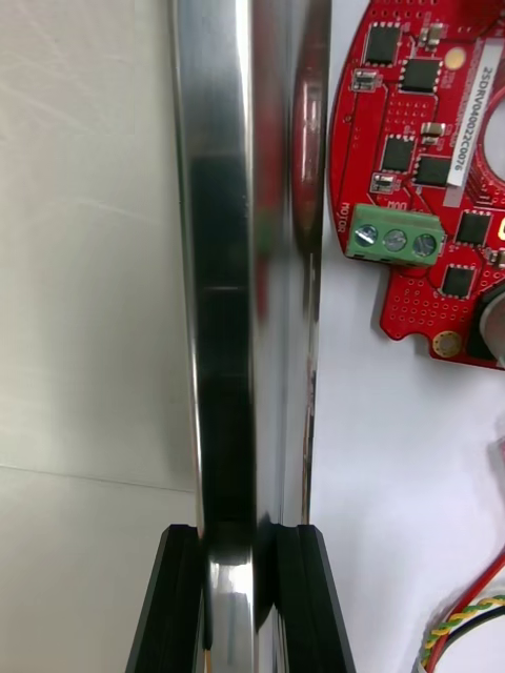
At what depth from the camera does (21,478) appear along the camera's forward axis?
0.115 m

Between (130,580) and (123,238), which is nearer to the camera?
(123,238)

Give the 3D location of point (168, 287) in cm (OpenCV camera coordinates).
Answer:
(-1.7, -1.1, 9.5)

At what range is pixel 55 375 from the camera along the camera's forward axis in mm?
104

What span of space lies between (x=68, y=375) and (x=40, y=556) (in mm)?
63

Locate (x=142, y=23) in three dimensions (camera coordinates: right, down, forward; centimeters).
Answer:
(-1.9, -5.9, 7.8)

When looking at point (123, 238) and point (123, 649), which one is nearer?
point (123, 238)

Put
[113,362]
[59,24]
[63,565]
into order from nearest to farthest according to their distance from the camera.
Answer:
[59,24] < [113,362] < [63,565]

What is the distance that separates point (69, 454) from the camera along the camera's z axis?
11.2cm

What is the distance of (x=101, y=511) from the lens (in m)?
0.118

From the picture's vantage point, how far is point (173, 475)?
0.368ft

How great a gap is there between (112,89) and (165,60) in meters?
0.012

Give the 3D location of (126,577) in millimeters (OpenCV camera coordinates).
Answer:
(-36, 74, 126)

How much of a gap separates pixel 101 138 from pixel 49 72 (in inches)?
0.60

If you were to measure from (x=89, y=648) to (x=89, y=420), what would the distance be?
0.088 metres

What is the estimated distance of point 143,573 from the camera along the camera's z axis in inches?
4.91

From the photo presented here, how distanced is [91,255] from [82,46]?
40 mm

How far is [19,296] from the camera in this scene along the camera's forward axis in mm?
97

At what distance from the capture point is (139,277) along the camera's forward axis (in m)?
0.094

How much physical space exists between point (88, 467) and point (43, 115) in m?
0.086

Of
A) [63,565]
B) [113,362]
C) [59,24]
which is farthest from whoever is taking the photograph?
[63,565]

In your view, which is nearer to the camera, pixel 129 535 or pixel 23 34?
pixel 23 34

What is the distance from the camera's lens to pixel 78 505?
117mm
